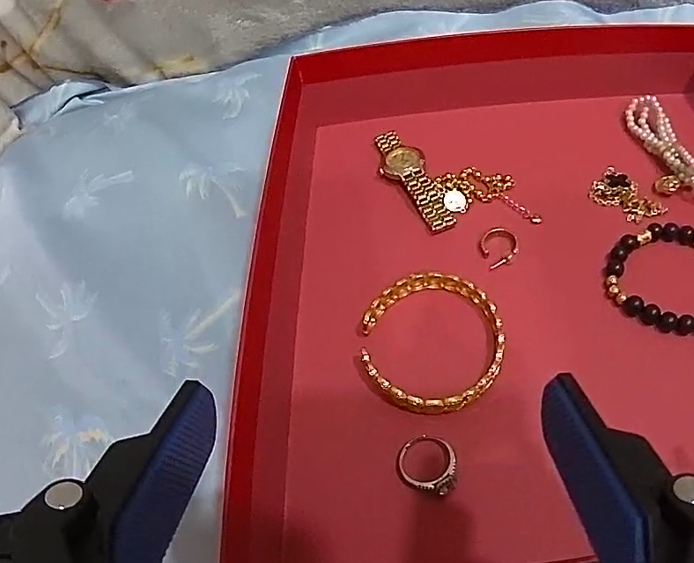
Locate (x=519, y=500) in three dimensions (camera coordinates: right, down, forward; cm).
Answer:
(5.8, 7.7, 16.9)

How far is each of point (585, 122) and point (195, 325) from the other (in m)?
0.223

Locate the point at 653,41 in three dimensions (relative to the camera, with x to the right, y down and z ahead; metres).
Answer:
(0.164, -0.126, 0.236)

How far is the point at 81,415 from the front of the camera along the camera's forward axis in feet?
0.722

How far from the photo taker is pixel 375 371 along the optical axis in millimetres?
200

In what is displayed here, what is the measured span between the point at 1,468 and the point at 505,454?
0.220m

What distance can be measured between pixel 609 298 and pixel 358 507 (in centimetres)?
12.8

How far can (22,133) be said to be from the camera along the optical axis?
0.383m

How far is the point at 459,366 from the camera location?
0.202 metres

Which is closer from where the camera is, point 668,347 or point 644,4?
point 668,347

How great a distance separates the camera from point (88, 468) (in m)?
0.203

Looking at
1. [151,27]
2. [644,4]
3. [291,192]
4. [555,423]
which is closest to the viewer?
[555,423]

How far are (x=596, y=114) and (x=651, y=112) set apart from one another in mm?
32

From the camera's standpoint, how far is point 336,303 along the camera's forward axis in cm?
22.9

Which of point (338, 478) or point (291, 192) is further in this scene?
point (291, 192)

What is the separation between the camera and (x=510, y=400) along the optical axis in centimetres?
19.1

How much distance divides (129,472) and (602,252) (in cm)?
20.6

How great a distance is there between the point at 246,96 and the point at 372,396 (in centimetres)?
22.6

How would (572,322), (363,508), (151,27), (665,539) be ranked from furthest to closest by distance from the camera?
(151,27) > (572,322) > (363,508) > (665,539)

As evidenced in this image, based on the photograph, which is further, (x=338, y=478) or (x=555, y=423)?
(x=338, y=478)

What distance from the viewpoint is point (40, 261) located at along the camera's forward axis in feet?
0.912

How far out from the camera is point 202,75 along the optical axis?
1.291 ft

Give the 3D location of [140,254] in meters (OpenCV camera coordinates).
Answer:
(-0.108, -0.013, 0.270)
